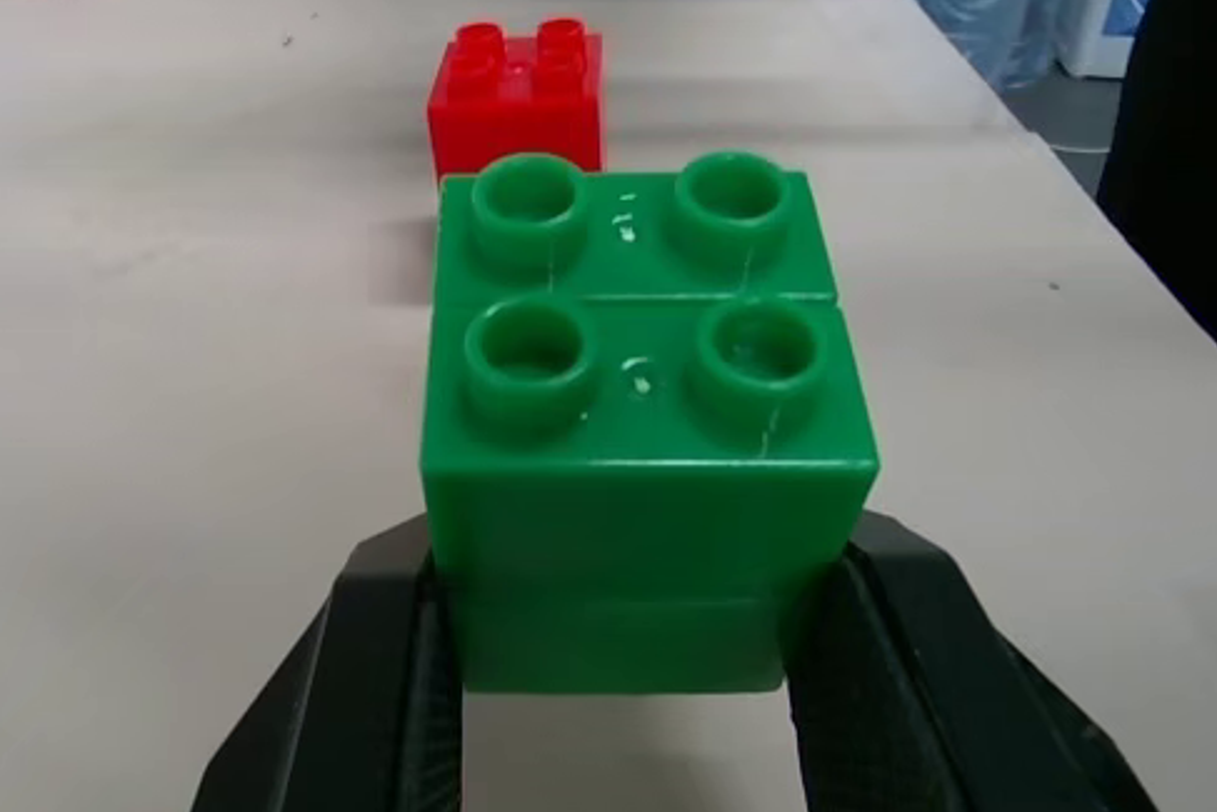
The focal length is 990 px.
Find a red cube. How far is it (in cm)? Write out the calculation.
Position in the image: (516, 98)
Endpoints: (427, 103), (599, 94)
Size in pixels = √((599 - 427)² + (103 - 94)²) = 172 px
Real size ≈ 3.2 cm
Distance = focal length × real size / size in pixels = 990 × 3.2 / 172 = 18.4 cm
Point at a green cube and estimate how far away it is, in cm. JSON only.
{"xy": [638, 420], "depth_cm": 7.4}
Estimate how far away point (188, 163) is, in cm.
24.0
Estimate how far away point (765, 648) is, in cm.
8.9
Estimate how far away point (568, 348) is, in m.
0.078
